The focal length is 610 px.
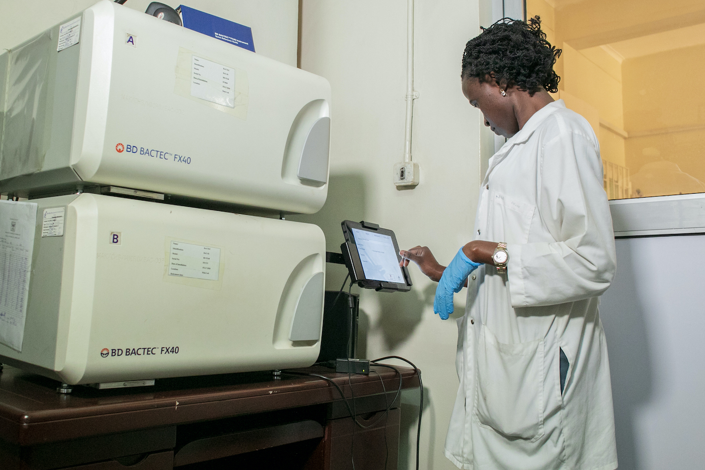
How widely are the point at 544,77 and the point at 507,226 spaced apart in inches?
14.7

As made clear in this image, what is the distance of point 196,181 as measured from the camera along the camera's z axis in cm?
108

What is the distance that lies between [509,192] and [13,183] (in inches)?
38.7

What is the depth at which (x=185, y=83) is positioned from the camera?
106cm

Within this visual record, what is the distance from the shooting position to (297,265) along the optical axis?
1.24m

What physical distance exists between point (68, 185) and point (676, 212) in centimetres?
133

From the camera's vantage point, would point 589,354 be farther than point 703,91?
No

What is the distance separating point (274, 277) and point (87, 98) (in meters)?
0.48

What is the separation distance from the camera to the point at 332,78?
2.07 metres

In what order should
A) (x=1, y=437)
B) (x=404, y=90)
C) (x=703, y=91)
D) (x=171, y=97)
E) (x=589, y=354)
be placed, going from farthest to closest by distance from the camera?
(x=404, y=90)
(x=703, y=91)
(x=589, y=354)
(x=171, y=97)
(x=1, y=437)

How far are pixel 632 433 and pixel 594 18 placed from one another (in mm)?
1093

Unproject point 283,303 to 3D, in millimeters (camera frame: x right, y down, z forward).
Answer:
(-141, 138, 1226)

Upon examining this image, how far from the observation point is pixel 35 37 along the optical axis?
1076 mm

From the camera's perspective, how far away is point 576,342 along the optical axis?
120 cm

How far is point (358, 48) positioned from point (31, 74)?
45.8 inches

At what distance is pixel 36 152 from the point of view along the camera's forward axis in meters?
1.02

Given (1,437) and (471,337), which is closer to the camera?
(1,437)

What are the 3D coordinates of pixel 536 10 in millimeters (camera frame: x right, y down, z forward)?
(536, -659, 1792)

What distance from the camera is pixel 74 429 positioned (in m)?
0.85

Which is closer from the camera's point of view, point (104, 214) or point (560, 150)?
point (104, 214)

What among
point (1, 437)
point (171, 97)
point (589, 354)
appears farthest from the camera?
point (589, 354)

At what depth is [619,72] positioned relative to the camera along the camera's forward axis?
165 centimetres

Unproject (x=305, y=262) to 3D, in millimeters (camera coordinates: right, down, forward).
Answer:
(-98, 57, 1266)
